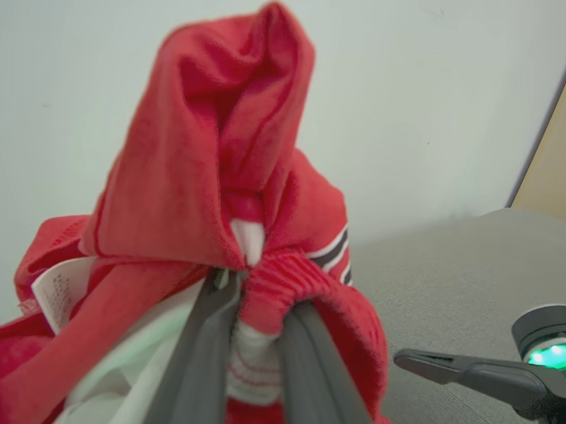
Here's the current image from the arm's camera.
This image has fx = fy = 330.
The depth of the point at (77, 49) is 377 millimetres.
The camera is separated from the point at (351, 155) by 777 millimetres.
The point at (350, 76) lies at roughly 680 millimetres from the camera.
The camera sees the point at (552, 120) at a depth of 1241 millimetres.
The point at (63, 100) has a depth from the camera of 387 millimetres.
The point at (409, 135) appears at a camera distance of 880 millimetres.
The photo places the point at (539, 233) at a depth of 936 millimetres.
